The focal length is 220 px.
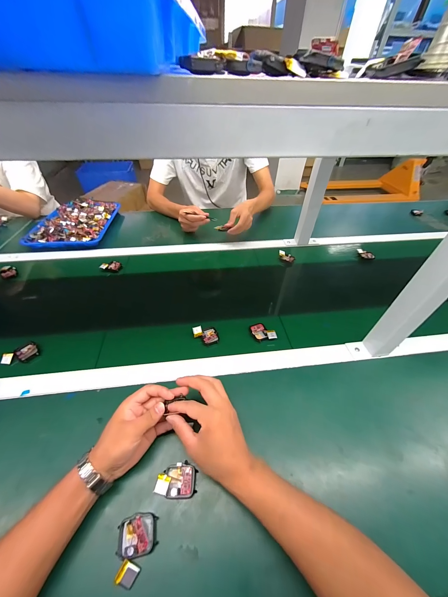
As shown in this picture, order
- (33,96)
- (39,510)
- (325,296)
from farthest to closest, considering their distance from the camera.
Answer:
(325,296), (39,510), (33,96)

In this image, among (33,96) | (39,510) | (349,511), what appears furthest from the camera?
(349,511)

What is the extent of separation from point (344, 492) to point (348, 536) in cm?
8.6

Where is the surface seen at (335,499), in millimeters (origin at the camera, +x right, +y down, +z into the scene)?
(157, 283, 315)

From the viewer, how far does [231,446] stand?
285mm

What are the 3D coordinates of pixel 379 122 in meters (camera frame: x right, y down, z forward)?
(0.146, -0.165, 0.209)

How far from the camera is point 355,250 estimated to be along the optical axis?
28.92 inches

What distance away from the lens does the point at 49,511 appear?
25.9cm

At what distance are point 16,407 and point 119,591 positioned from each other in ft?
1.019

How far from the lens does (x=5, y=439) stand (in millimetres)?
357

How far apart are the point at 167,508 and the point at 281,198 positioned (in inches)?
109.88

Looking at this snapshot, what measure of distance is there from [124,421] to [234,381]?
0.192 meters

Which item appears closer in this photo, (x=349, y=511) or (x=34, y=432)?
(x=349, y=511)

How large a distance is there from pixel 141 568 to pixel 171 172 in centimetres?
106.0

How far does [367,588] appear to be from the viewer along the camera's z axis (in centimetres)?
21.2

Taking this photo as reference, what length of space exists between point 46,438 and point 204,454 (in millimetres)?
273

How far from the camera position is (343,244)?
75.1 centimetres

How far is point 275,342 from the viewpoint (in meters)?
0.505

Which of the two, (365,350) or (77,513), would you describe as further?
(365,350)

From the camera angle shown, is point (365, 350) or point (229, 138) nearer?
point (229, 138)

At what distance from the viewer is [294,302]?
924 millimetres

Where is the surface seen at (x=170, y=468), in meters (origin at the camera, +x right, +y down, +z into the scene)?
(-0.079, 0.250, 0.329)

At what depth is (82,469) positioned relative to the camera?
0.937 feet
